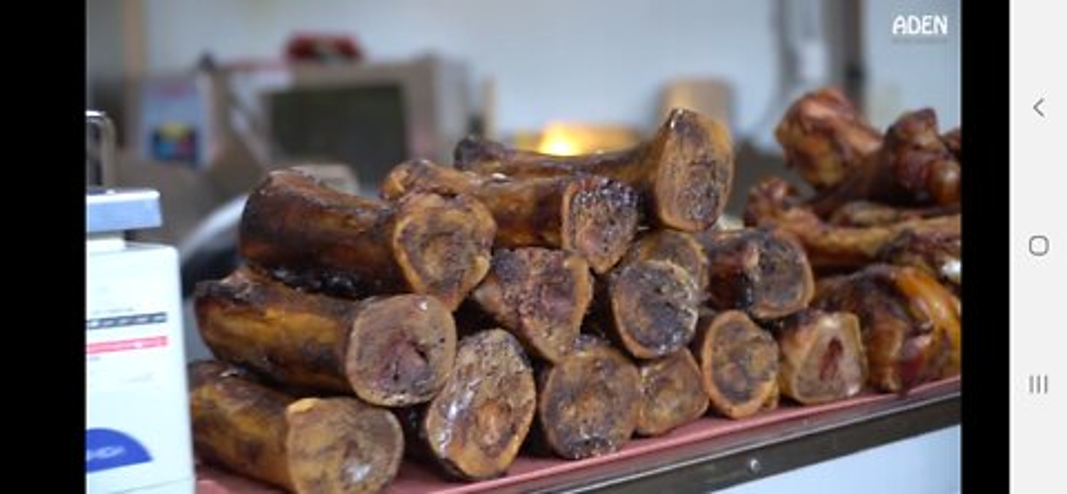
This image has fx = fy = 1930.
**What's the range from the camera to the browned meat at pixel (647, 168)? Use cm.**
The camera is 125 centimetres from the browned meat at pixel (647, 168).

